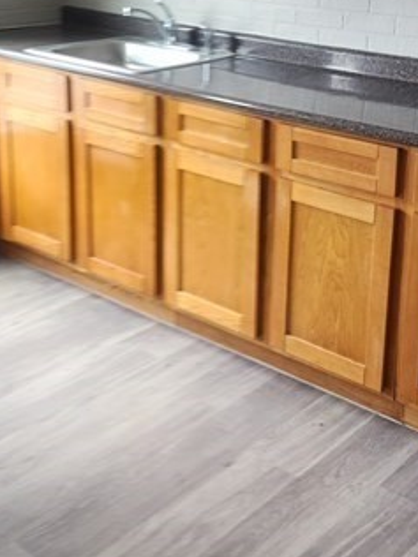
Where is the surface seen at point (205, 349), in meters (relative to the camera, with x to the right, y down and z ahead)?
(-0.01, 0.22, 3.12)

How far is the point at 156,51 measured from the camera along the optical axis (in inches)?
141

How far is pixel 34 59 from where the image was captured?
3.28 metres

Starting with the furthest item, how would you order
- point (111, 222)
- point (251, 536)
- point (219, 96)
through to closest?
point (111, 222) > point (219, 96) > point (251, 536)

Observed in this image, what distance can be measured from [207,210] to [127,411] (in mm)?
646

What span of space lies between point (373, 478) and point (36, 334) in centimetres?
128

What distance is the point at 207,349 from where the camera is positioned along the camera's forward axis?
10.2 feet

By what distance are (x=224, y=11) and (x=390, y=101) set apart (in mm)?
975

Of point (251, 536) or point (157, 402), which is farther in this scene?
point (157, 402)

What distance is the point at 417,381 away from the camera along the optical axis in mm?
2578

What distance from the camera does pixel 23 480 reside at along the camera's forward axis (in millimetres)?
2471

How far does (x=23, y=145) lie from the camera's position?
3.49 metres

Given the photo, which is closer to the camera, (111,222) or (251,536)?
(251,536)

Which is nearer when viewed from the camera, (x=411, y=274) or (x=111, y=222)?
(x=411, y=274)

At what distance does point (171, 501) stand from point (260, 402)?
0.51 metres

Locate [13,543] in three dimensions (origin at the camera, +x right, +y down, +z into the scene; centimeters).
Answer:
(-44, 59, 226)

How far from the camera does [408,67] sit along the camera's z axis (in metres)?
2.95

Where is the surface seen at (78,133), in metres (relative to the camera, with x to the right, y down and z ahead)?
(-0.45, -0.50, 3.25)

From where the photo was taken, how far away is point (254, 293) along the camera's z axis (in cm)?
288

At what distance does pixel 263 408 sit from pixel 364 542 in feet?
2.02

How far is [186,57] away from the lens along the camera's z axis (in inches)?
135

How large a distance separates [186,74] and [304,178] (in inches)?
25.7

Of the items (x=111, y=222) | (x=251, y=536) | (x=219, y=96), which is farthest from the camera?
(x=111, y=222)
